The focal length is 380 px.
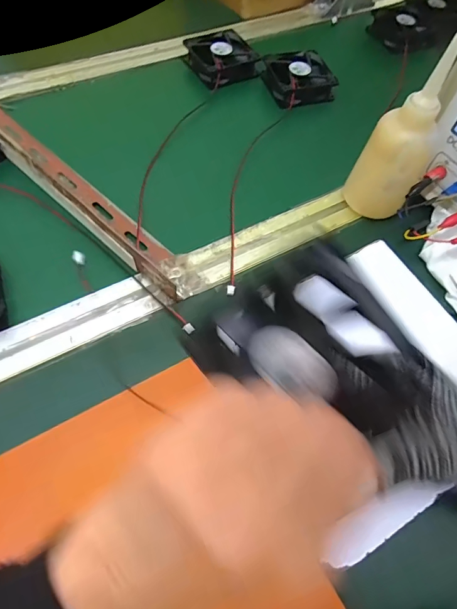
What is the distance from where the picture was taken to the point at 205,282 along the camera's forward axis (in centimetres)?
35.7

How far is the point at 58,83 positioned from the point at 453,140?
46.2 centimetres

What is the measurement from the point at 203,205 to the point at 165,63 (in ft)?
0.632

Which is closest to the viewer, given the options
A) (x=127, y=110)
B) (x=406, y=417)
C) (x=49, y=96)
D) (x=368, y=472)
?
(x=368, y=472)

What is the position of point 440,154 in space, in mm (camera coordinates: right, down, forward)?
(210, -149, 382)

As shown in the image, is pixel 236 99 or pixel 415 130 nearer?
pixel 415 130

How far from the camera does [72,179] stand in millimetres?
409

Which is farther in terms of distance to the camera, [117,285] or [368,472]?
[117,285]

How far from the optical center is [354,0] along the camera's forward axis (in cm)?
60.1

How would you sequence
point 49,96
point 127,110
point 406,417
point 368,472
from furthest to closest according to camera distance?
1. point 127,110
2. point 49,96
3. point 406,417
4. point 368,472

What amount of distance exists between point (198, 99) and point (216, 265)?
1.030 feet

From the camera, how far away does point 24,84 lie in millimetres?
473

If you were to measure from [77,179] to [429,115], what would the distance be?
34.2 centimetres

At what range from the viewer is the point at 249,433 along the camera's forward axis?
13.4cm

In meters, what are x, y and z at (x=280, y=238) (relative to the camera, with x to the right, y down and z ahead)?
(0.053, -0.066, 0.386)

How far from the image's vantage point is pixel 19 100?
46.3cm

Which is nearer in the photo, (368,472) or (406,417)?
(368,472)

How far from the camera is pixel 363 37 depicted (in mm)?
598

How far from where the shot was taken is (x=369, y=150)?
1.224ft

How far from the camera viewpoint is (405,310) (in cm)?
37.3

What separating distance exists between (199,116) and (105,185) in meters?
0.169

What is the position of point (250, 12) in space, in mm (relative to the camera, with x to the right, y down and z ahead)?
(34, -443, 583)
